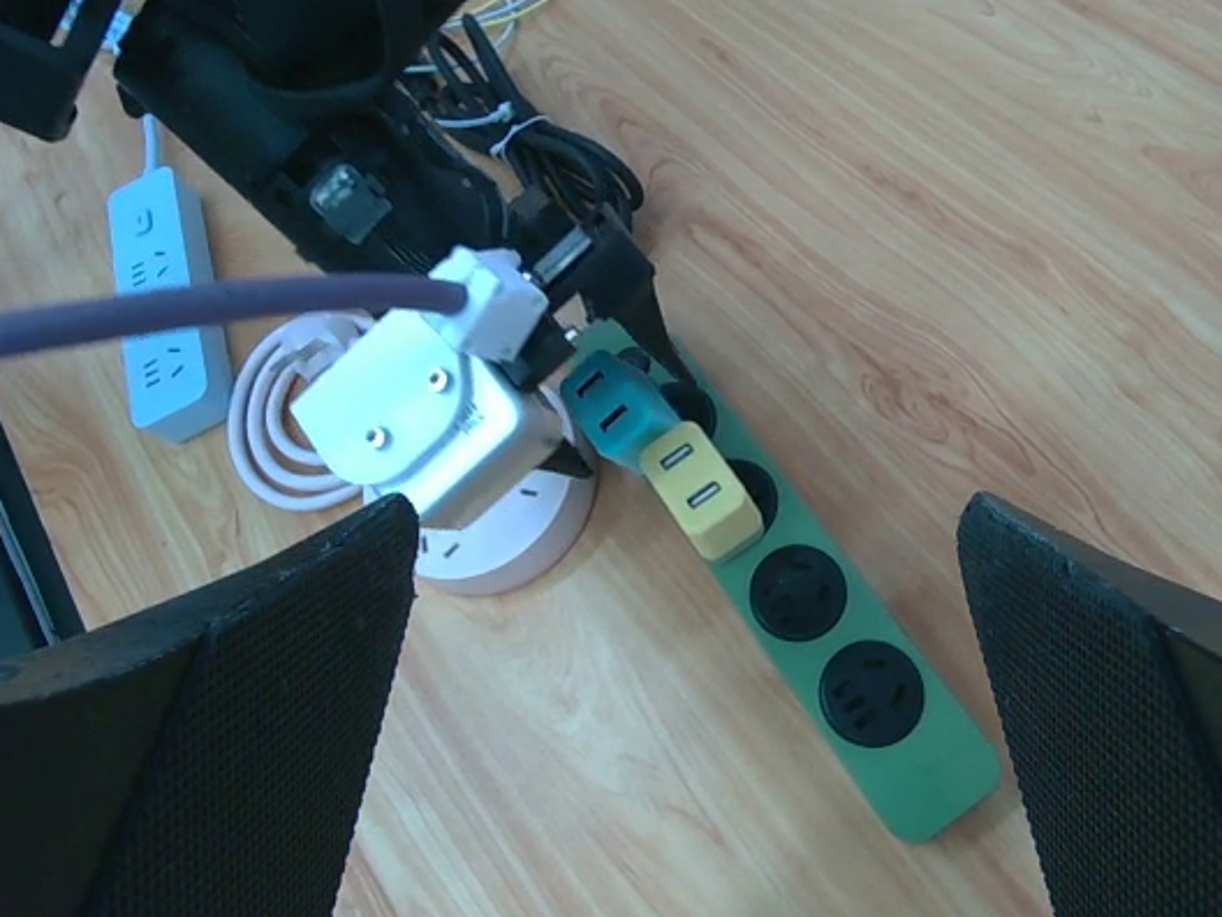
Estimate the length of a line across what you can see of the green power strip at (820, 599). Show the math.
Real span ≈ 4.4 cm
Endpoints: (761, 643), (857, 573)
Apparent span = √((857 - 761)² + (643 - 573)²) = 119 px
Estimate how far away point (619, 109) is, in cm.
49.9
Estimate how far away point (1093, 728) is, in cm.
10.3
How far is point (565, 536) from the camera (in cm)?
38.7
